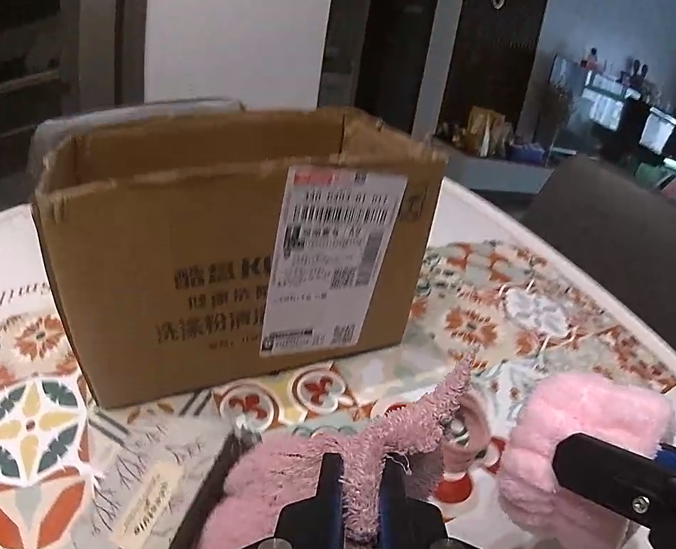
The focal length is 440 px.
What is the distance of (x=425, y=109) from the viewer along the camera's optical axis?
267.5cm

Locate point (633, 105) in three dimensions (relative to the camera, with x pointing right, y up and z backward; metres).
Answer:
(2.428, 1.576, -2.905)

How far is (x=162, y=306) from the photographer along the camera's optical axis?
0.743 feet

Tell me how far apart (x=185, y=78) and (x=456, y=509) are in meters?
1.39

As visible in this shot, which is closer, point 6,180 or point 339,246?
point 339,246

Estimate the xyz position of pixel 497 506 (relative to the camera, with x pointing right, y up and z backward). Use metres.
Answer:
(0.095, -0.134, -0.219)

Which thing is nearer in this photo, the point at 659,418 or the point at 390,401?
the point at 659,418

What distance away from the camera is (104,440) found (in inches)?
9.05

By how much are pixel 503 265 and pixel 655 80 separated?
4056 mm

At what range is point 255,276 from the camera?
9.55 inches

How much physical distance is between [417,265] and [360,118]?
5.44 inches

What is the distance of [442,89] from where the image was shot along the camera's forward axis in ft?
8.12

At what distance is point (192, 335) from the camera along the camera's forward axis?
9.67 inches

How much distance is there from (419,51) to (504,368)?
2.86 metres

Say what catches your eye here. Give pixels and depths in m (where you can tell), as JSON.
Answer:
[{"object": "mauve towel", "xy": [258, 491]}, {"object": "open cardboard box", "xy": [194, 271], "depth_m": 0.224}]

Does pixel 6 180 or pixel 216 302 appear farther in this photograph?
pixel 6 180

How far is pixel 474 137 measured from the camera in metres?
2.35

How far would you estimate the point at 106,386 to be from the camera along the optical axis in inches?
9.31
